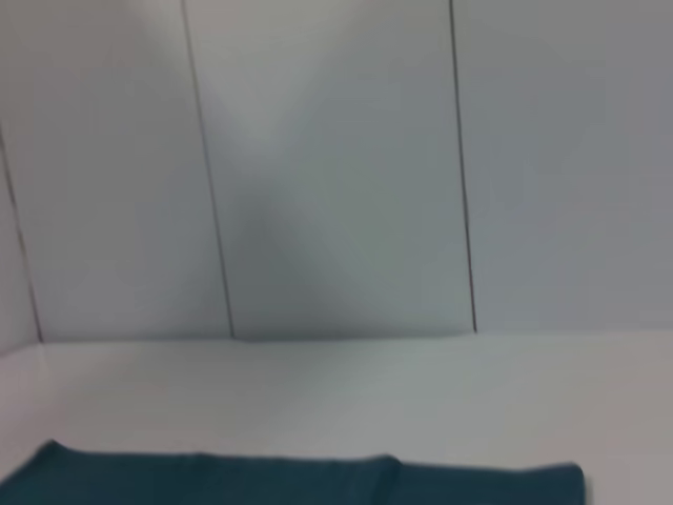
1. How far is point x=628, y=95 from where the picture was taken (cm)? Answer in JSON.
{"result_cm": 79.2}
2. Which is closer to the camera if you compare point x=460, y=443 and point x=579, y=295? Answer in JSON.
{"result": "point x=460, y=443"}
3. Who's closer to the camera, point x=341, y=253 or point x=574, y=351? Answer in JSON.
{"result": "point x=574, y=351"}
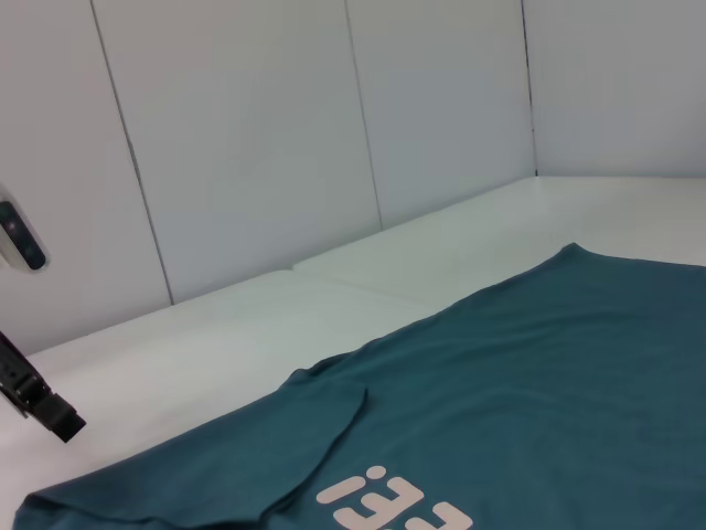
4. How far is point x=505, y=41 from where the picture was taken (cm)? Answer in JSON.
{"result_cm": 124.1}
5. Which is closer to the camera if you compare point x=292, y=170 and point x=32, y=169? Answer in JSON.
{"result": "point x=32, y=169"}
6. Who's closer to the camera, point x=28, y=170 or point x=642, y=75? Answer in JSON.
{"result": "point x=28, y=170"}
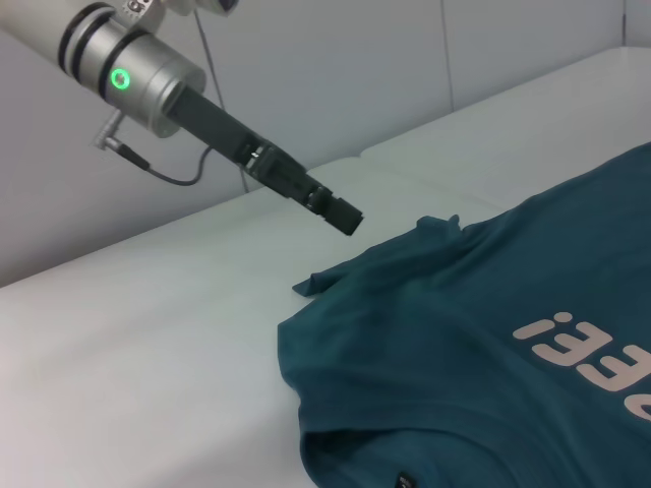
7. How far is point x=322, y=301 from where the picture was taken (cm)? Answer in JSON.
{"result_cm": 58.1}
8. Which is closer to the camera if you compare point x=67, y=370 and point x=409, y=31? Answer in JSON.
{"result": "point x=67, y=370"}
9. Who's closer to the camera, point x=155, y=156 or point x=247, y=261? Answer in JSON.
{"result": "point x=247, y=261"}
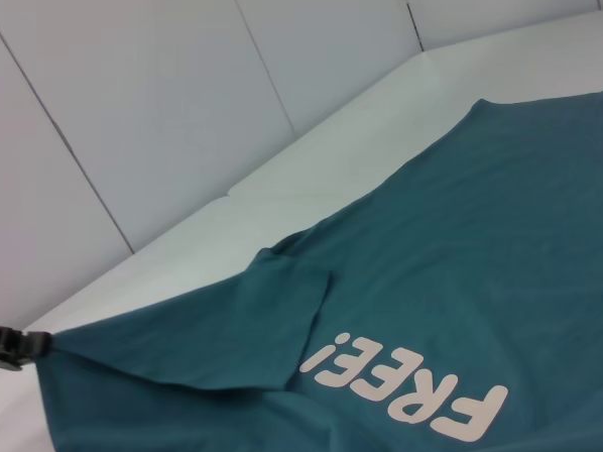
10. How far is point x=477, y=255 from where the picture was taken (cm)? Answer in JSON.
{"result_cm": 53.1}
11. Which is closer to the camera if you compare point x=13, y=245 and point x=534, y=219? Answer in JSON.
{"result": "point x=534, y=219"}
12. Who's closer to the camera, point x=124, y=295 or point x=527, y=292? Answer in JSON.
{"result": "point x=527, y=292"}
